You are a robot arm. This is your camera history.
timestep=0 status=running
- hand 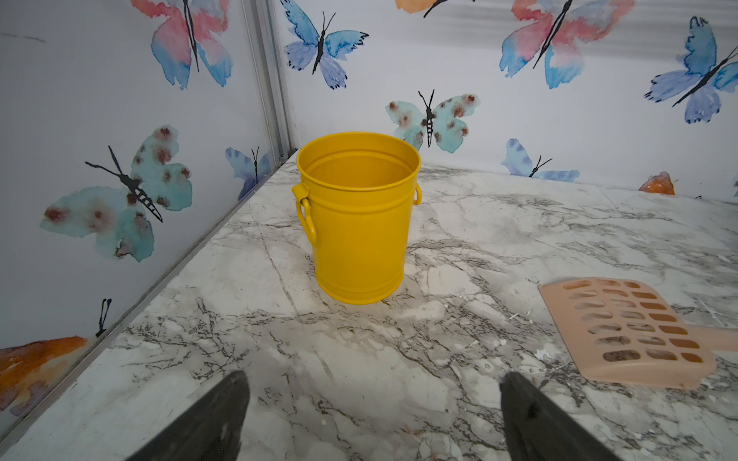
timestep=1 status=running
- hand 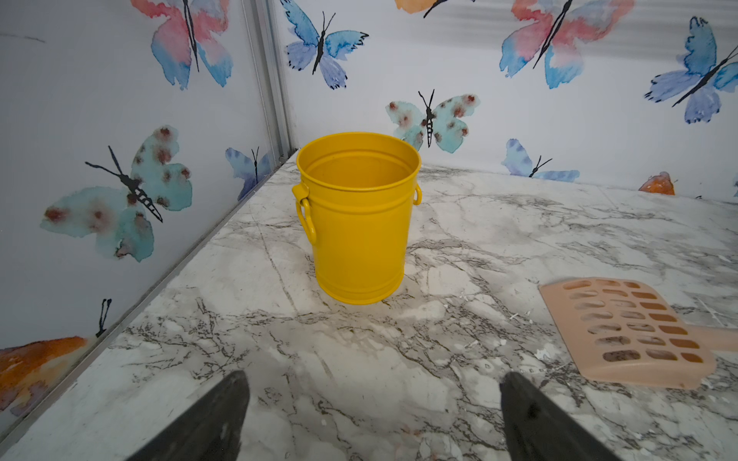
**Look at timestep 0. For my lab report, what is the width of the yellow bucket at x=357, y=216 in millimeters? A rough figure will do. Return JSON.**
{"estimate_mm": 87}

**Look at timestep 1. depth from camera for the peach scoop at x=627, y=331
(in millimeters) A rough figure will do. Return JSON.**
{"estimate_mm": 200}

